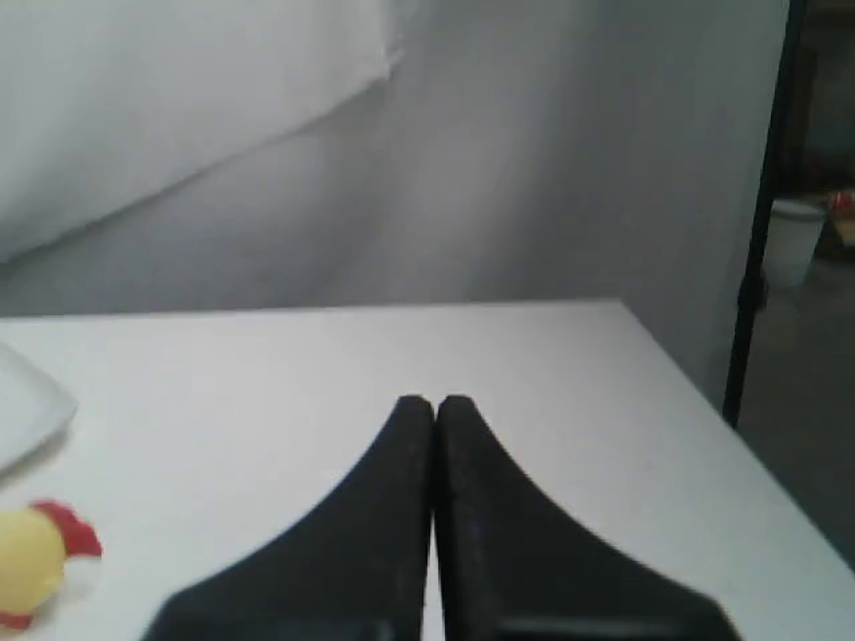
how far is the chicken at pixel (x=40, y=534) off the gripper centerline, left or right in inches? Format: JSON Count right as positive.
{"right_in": -7.5}
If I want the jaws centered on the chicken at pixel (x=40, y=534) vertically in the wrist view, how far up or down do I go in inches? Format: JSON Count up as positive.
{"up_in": -6.0}
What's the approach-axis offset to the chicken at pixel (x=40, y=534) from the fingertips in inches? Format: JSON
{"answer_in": 6.6}
